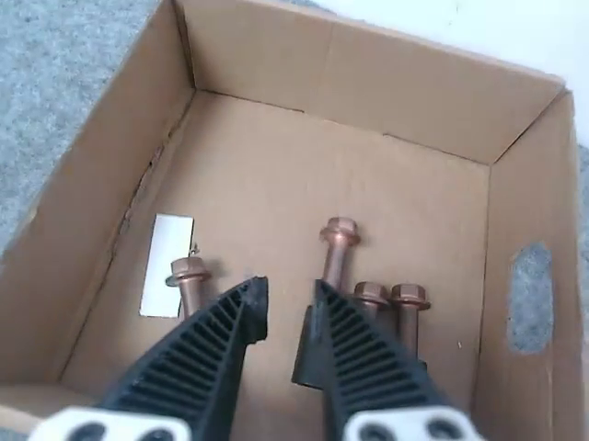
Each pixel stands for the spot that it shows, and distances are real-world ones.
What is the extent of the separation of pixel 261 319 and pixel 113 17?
243mm

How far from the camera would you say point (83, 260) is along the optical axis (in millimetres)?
178

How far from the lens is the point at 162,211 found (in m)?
0.215

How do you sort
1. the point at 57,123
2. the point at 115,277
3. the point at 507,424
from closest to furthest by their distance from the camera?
the point at 507,424
the point at 115,277
the point at 57,123

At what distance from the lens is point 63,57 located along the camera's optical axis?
9.79 inches

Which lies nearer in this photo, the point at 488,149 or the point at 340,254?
the point at 340,254

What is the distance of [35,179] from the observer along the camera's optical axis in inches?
8.50

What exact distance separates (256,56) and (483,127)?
0.126 metres

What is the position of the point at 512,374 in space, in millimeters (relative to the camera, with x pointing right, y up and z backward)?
(88, -65, -176)

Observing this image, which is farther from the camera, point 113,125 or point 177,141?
point 177,141

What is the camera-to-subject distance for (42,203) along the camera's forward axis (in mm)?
146

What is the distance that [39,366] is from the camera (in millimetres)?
163

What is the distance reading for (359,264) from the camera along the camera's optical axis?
216 millimetres

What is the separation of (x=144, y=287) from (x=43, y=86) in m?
0.137

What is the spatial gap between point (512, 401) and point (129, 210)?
193 mm

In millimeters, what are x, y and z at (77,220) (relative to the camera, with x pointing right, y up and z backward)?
(-90, 0, -167)

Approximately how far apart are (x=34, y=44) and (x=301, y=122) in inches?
6.65

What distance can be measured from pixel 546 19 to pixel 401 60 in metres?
0.094

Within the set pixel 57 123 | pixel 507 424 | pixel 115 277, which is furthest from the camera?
pixel 57 123

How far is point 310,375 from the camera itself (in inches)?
7.06

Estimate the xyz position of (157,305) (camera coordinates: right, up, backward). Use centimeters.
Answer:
(-6.8, -4.0, -19.5)

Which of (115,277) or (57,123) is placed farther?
(57,123)

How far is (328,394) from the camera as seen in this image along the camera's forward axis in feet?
0.294
